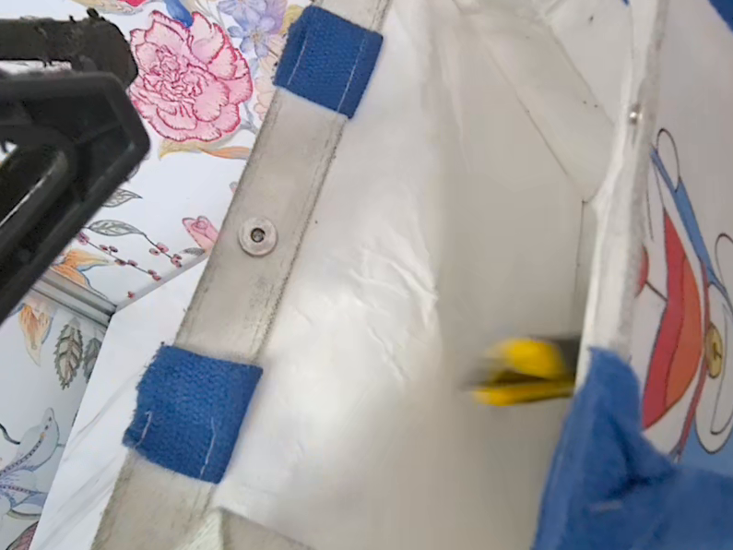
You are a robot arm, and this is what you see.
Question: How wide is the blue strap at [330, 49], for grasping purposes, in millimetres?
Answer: 38 mm

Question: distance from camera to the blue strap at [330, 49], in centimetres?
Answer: 26.2 cm

